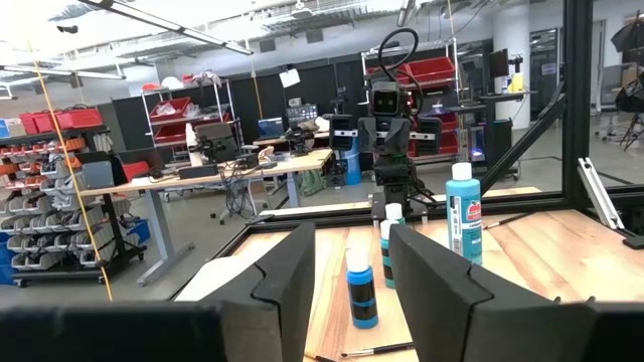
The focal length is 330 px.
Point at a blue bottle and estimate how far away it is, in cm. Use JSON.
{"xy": [464, 186], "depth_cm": 44.1}
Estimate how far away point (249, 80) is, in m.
4.825
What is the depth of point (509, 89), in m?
3.613
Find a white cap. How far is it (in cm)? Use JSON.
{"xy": [464, 166], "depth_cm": 44.8}
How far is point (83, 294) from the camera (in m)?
2.477
